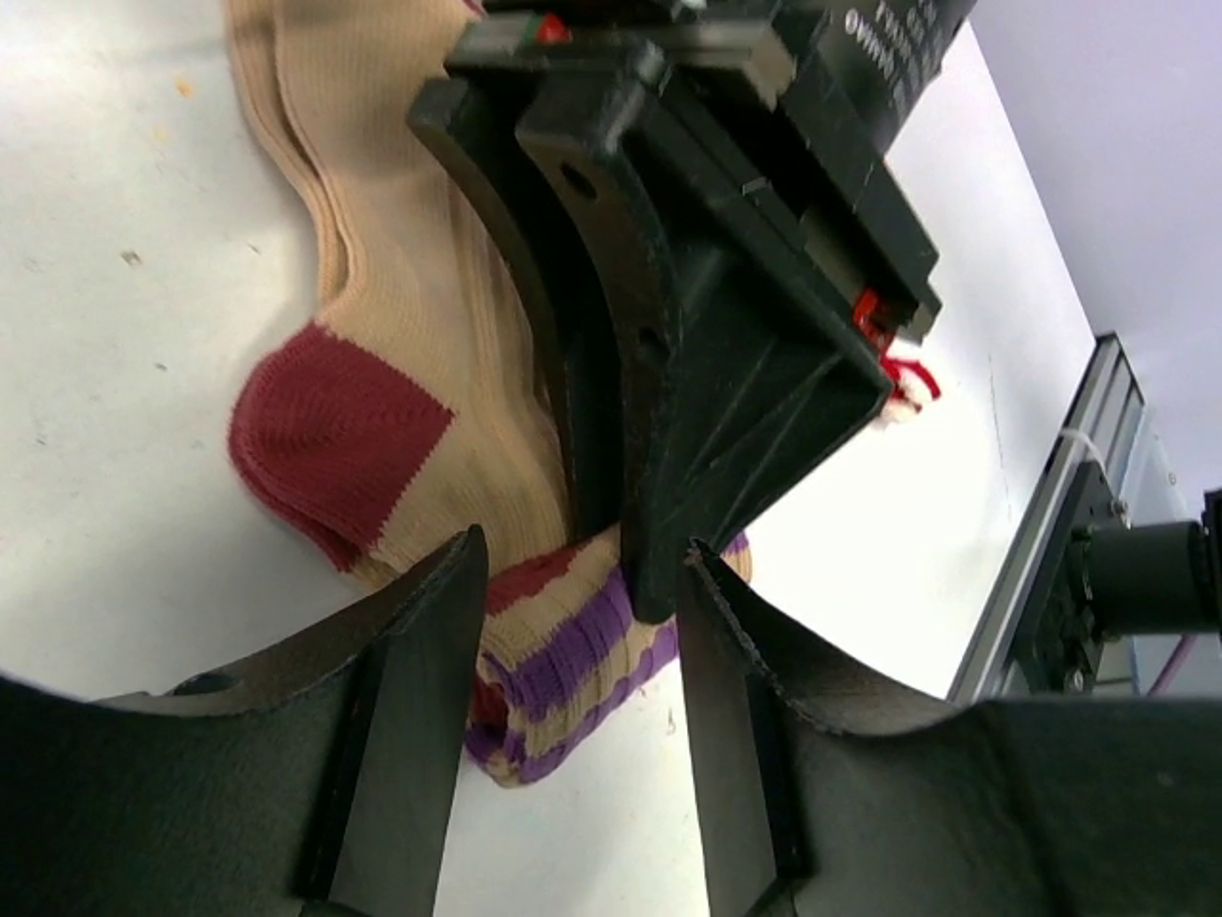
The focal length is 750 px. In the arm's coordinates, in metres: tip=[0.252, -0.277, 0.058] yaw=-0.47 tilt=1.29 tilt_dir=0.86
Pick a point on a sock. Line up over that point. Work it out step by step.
Sock: pixel (396, 428)
Going straight down, the gripper lands at: (512, 568)
Offset right in the picture ≈ -0.025 m
Offset up in the picture ≈ 0.031 m
Picture right, in the arm's axes = (cos(yaw), sin(yaw)) = (cos(-0.47), sin(-0.47)) = (0.892, -0.453)
Picture up, in the arm's axes = (-sin(yaw), cos(yaw)) = (0.453, 0.892)
Move = offset right × picture right + offset up × picture up = -0.025 × (0.892, -0.453) + 0.031 × (0.453, 0.892) = (-0.008, 0.039) m
New position = tip + move = (0.252, -0.277) + (-0.008, 0.039) = (0.244, -0.238) m
Length of the move = √((-0.008)² + 0.039²) = 0.040 m
Already lined up (within 0.02 m)? 0.040 ≥ 0.02, so no
